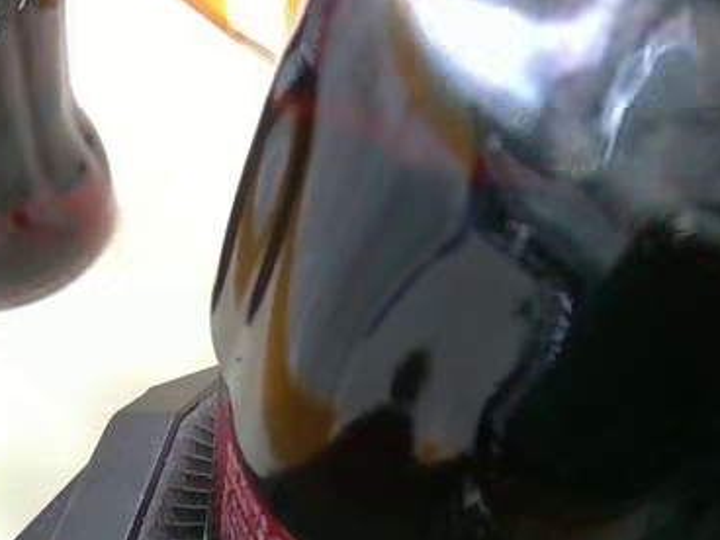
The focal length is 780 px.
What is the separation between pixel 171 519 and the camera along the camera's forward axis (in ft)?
0.22

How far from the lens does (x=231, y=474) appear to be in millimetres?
63

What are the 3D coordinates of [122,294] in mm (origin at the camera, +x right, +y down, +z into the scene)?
(-57, 6, 187)

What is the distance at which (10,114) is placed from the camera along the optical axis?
154 mm

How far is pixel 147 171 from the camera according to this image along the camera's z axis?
209 mm

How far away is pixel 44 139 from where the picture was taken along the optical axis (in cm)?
16.5

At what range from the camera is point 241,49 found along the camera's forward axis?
0.24 m

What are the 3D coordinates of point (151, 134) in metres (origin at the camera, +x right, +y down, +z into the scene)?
(-0.057, -0.037, 0.217)

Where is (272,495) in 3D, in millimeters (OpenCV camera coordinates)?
(-7, 17, 58)

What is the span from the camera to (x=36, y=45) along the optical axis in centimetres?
14.6

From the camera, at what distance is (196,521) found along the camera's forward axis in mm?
71

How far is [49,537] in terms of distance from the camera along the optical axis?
6.3cm
